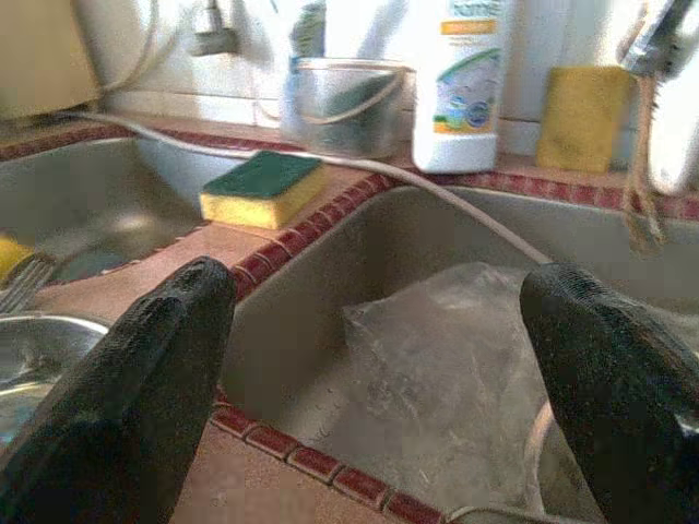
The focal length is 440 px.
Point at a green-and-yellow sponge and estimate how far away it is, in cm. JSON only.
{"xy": [265, 190], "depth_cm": 32.6}
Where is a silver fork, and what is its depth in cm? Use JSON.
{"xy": [27, 278], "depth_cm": 25.6}
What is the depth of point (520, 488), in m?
0.286
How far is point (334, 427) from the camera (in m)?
0.351
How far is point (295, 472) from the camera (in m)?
0.155
